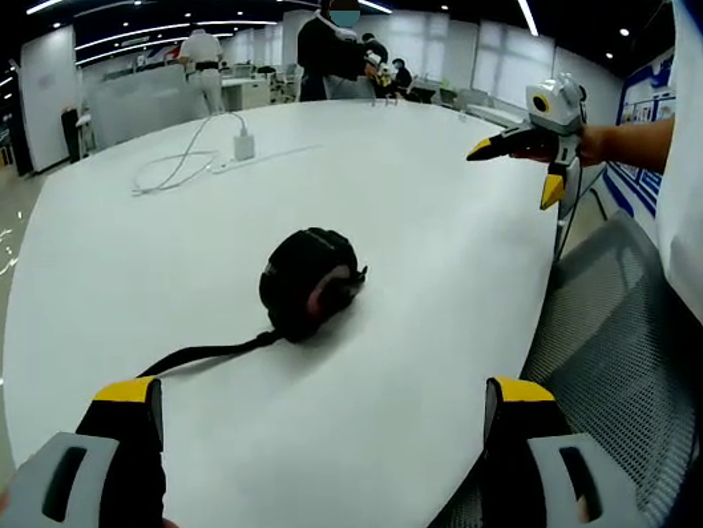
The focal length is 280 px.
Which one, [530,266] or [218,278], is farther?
[530,266]

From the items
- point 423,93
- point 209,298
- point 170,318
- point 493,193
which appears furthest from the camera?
point 423,93

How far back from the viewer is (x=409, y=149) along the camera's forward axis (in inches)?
28.53

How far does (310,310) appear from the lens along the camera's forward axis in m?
0.215

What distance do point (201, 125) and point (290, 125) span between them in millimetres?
343

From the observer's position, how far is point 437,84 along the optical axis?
4.439m

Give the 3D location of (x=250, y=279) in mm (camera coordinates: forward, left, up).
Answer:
(291, 109, -18)

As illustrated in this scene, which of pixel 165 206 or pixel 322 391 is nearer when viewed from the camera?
pixel 322 391

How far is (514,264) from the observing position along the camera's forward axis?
0.364 metres

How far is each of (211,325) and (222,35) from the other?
7435 mm

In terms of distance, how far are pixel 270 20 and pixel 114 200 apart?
6874 mm

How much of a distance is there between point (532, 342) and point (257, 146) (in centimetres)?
69.2

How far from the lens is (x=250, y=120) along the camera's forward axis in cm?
87.1

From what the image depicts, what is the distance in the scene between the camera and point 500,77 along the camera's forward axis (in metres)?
3.887

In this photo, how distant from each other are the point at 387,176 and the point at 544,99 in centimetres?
35.1

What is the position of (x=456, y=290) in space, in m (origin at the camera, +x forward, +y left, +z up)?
(0.311, -0.122, -0.031)

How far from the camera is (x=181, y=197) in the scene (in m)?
0.415

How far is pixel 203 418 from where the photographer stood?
0.169m

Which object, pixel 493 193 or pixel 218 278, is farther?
pixel 493 193

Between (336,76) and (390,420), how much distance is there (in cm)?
164.2

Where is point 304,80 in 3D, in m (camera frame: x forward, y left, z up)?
(1.381, 0.258, 1.073)

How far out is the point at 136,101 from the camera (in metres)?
0.718

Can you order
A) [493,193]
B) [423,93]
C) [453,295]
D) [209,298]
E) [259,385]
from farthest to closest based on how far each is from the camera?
[423,93], [493,193], [453,295], [209,298], [259,385]
